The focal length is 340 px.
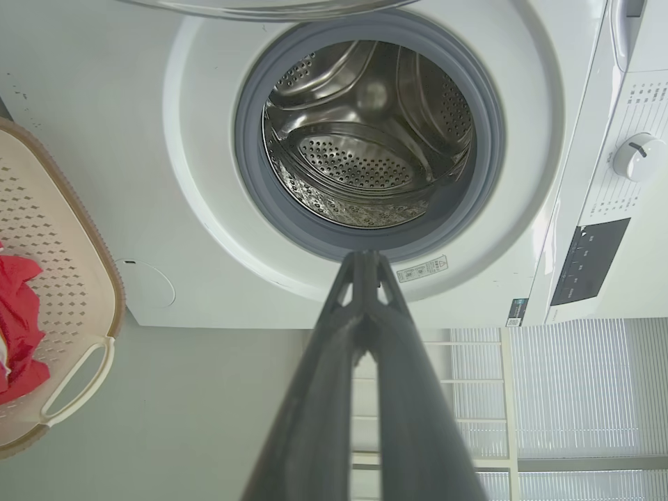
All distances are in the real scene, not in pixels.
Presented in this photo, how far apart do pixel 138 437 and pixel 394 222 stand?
661mm

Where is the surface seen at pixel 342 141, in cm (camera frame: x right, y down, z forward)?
(1.8, -26.5, 83.0)

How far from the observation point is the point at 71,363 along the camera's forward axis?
0.441 metres

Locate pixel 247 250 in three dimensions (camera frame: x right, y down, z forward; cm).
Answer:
(-13.6, 0.0, 55.7)

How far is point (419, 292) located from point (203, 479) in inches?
31.68

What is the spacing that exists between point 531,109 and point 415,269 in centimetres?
27.7

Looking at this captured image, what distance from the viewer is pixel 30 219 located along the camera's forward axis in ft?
1.436

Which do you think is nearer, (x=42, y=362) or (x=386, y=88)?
(x=42, y=362)

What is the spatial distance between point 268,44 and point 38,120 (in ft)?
1.046

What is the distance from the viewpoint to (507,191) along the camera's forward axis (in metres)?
0.435

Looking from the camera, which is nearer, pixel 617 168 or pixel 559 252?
pixel 617 168

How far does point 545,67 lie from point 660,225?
1.032ft

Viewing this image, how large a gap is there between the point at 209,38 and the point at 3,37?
0.241m

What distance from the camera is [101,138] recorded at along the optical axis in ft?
1.508

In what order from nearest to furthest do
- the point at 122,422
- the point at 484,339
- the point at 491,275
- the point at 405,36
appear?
1. the point at 405,36
2. the point at 491,275
3. the point at 122,422
4. the point at 484,339

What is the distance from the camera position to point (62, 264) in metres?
0.474

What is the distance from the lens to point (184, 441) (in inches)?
33.90

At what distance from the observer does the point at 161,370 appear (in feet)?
2.604

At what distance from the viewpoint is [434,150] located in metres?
0.798

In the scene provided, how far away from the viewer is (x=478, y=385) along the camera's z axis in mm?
1899

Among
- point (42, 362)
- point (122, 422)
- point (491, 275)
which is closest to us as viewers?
point (42, 362)

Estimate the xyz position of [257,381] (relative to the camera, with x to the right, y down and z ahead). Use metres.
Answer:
(-0.273, 0.468, 1.269)

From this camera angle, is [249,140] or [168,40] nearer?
[168,40]
